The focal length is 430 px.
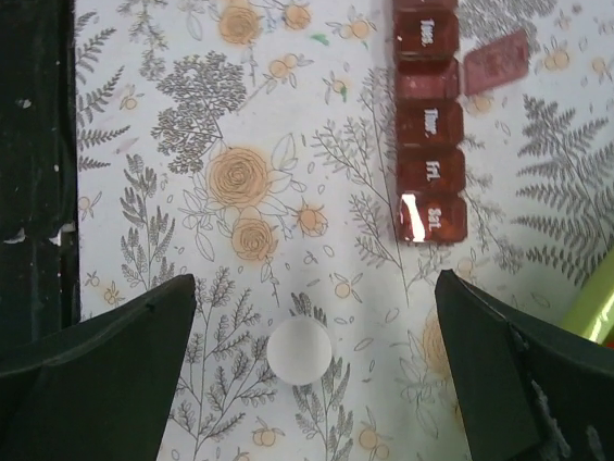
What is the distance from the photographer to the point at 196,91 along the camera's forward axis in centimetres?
28.6

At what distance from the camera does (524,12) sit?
0.275m

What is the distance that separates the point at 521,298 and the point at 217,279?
187mm

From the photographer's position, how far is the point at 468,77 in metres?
0.247

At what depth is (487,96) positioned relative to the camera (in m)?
0.270

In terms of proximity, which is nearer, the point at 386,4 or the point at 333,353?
the point at 333,353

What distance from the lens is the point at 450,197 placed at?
24.2 cm

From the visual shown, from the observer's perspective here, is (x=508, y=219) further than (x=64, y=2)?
No

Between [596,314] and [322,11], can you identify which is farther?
[322,11]

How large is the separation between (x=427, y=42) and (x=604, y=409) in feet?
0.790

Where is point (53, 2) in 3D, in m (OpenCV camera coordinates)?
(-0.179, -0.161, 0.304)

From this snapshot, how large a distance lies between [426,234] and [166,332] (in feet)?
0.532

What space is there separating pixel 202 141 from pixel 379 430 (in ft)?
0.692

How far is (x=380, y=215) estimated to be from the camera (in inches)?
10.51

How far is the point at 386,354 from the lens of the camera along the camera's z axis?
257mm

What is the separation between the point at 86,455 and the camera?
0.081 meters

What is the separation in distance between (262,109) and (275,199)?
6.1 centimetres

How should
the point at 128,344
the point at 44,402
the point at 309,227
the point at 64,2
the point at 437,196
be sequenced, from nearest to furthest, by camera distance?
the point at 44,402 → the point at 128,344 → the point at 437,196 → the point at 309,227 → the point at 64,2

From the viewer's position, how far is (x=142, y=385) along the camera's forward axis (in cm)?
10.7

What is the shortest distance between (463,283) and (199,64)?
0.776 feet

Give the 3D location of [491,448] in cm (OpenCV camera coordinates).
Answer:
(4.4, 5.2, 10.0)

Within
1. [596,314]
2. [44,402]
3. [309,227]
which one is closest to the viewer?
[44,402]

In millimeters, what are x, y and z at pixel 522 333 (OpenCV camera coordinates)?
(46, 22, 90)
